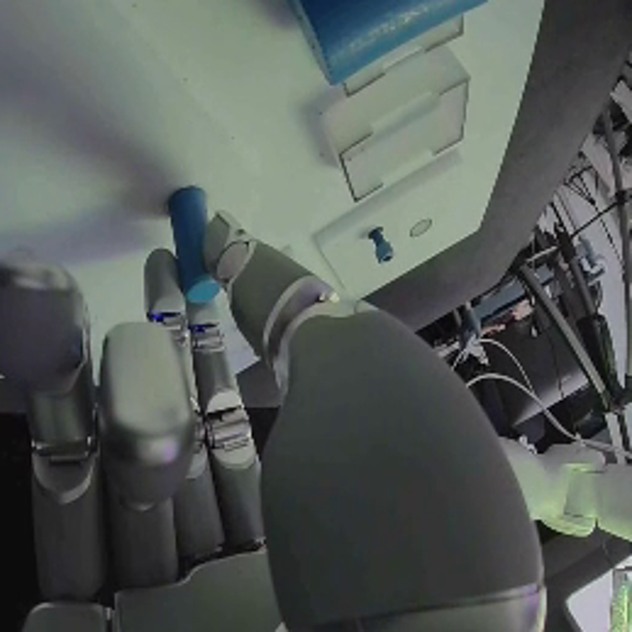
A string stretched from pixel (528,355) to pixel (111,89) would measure 168.3 centimetres.
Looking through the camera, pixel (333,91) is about 13.6 centimetres away.
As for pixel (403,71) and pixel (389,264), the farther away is pixel (389,264).
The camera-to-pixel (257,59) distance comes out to 10.9 centimetres.
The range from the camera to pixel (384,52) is 9.1 centimetres.
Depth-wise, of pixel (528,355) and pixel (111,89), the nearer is pixel (111,89).
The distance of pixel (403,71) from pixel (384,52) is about 4.0 centimetres.
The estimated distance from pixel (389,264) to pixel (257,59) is 23.0 centimetres.
